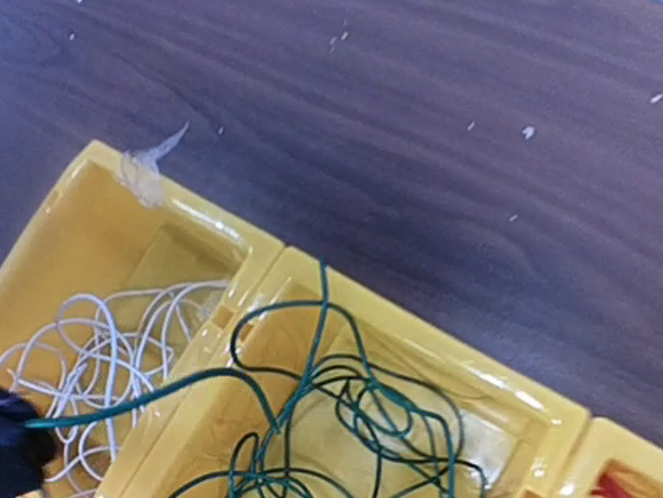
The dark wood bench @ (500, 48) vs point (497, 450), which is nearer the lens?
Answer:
point (497, 450)
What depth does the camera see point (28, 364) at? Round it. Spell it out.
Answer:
twenty-five centimetres
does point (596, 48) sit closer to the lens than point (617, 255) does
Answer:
no
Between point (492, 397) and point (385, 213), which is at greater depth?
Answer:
point (385, 213)
